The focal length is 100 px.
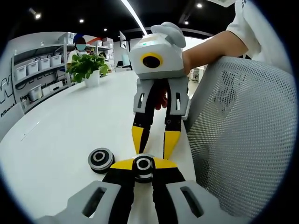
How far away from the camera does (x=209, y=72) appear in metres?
0.20

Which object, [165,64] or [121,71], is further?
[121,71]

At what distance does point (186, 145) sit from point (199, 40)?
21.748 ft

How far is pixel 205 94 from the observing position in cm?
20.1

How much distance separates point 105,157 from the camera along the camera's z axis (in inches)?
5.00

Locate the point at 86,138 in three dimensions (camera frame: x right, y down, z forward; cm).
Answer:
(-13.7, 5.6, 18.6)

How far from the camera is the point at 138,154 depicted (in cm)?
13.7

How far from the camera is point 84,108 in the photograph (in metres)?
0.33

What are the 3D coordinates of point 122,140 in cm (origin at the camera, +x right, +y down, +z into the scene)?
(-5.1, 5.3, 18.5)

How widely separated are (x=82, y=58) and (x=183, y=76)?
809 mm

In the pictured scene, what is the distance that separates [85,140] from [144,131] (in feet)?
0.46

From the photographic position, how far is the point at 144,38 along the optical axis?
11.1cm

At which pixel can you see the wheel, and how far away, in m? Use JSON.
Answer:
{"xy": [143, 167], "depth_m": 0.120}

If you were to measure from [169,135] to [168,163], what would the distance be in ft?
0.15

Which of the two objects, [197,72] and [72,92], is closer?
[72,92]

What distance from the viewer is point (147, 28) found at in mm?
3618

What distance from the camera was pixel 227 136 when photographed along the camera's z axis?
11.7cm

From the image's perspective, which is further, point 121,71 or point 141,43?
point 121,71
